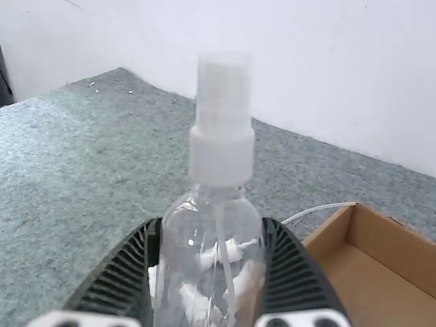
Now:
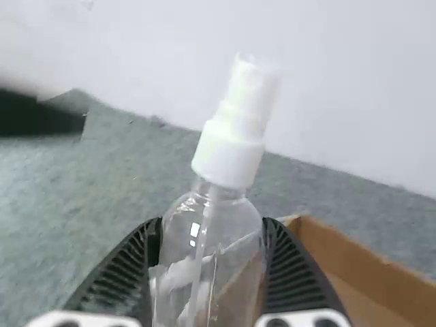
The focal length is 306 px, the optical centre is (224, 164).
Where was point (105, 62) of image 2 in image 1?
[152, 40]
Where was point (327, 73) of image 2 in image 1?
[385, 56]
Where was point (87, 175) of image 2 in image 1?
[133, 149]
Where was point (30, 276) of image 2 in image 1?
[80, 239]
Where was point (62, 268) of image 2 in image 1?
[109, 234]
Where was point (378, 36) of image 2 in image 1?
out of view
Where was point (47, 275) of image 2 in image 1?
[95, 240]
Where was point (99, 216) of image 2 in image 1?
[144, 189]
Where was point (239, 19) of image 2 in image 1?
out of view
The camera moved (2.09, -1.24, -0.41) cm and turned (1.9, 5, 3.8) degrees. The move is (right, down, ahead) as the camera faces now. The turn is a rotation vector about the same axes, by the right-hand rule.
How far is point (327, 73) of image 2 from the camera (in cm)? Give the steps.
Match in image 1: (385, 56)
Lens distortion: small
With the camera's turn undone = (385, 56) rotated by (-1.9, -5, -3.8) degrees = (344, 62)
Shift in x = 344 - 327 = 17 px
Pixels from centre = 344 - 224 = 120 px
Depth = (focal length * move right - pixels from centre * move ahead) / shift = (306 * 2.09 - 120 * (-0.41)) / 17 = (639.54 - (-49.2)) / 17 = 688.74 / 17 = 40.5 cm
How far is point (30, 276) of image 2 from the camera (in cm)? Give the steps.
Match in image 1: (80, 239)
Lens distortion: small
With the camera's turn undone = (80, 239) rotated by (-1.9, -5, -3.8) degrees = (50, 264)
Shift in x = 50 - 30 = 20 px
Pixels from centre = 50 - 224 = -174 px
Depth = (focal length * move right - pixels from centre * move ahead) / shift = (306 * 2.09 - (-174) * (-0.41)) / 20 = (639.54 - 71.34) / 20 = 568.2 / 20 = 28.4 cm
